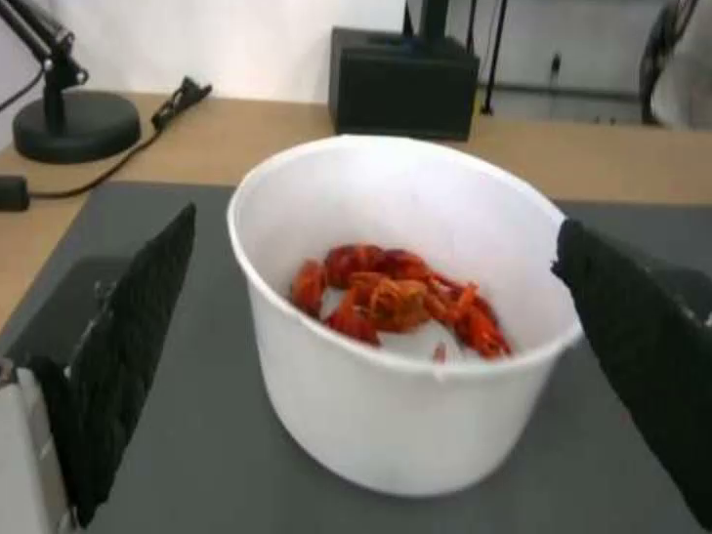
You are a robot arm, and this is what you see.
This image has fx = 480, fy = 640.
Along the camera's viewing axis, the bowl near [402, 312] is 35.3 cm out.
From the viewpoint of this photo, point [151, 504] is 27.2 cm away.
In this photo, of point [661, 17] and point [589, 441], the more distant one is point [661, 17].
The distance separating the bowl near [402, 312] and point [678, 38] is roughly 228.1 cm.
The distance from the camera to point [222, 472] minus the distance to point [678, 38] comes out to -173.8 cm.
